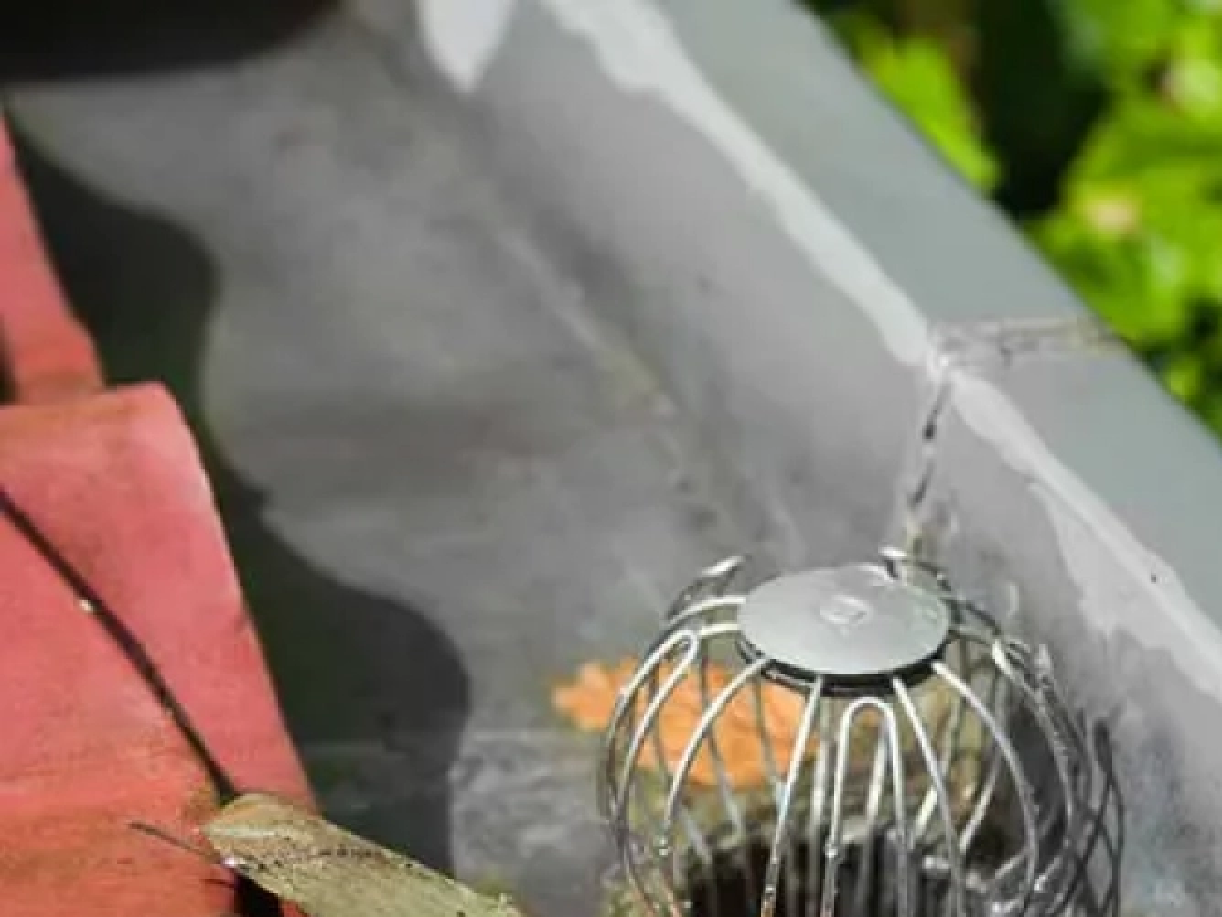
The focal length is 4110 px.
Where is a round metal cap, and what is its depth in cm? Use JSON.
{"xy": [844, 623], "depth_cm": 91.4}
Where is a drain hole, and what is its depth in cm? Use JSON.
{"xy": [802, 916], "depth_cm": 99.5}
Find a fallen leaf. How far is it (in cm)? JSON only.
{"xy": [355, 881], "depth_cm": 81.7}
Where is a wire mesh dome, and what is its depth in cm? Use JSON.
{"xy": [860, 791], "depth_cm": 99.4}
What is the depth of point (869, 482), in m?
1.058
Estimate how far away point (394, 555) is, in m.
1.111
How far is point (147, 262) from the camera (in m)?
1.236
